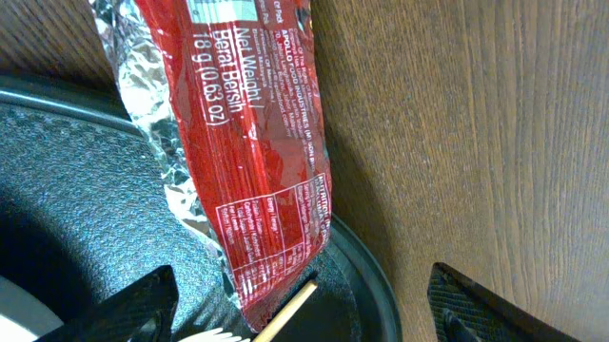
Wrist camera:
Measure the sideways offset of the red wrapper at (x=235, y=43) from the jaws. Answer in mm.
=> Estimate: 17 millimetres to the left.
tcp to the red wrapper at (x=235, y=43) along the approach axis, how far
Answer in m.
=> 0.012 metres along the approach axis.
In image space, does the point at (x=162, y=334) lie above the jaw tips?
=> No.
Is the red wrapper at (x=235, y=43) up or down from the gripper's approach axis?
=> It's up.
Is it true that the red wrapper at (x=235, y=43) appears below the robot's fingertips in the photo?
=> No.
